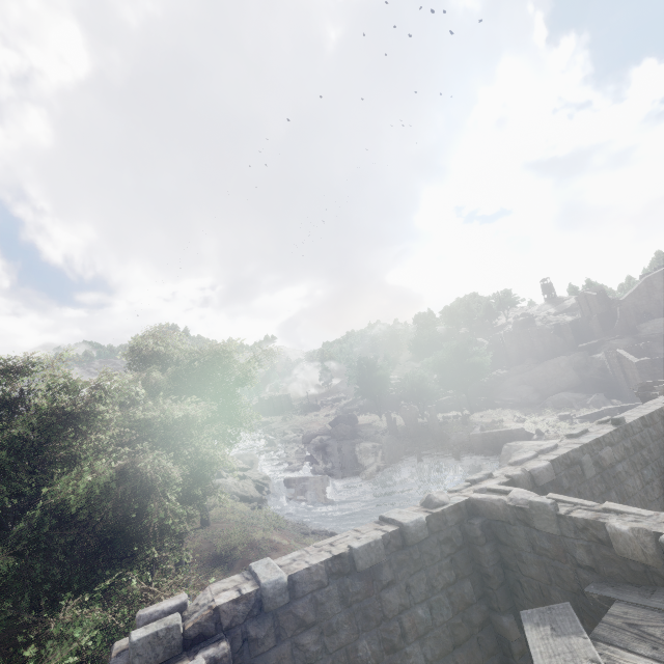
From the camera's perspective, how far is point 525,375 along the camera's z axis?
202ft

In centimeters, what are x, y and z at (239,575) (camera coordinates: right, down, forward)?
(-140, 368, 502)

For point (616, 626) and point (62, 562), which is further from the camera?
point (62, 562)

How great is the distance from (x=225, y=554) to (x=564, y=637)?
672 inches

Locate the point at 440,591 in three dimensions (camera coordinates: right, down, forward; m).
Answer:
(1.84, 4.40, 5.62)

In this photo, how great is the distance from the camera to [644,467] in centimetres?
893

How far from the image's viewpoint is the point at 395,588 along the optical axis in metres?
5.33

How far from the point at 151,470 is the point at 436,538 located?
559cm

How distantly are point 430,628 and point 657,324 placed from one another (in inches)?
2900

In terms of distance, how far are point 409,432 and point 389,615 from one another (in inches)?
1842

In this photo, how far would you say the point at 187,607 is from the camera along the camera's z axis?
4.55m

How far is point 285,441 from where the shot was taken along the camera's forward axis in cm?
6444

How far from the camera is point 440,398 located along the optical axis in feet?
223

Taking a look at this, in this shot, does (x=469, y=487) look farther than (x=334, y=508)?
No

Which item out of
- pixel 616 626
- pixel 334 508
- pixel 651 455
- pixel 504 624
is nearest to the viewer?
pixel 616 626

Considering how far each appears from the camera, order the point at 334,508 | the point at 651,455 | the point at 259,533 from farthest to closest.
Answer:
the point at 334,508
the point at 259,533
the point at 651,455

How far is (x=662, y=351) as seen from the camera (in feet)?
169

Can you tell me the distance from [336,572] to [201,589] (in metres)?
13.2

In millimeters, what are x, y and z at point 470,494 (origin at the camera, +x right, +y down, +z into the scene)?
(2764, 3240, 6625)

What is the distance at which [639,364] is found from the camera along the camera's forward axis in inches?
1626

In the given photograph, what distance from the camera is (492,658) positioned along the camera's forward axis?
5645mm

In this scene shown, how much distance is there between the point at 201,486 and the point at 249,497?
24743 mm

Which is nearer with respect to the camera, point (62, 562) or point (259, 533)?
point (62, 562)
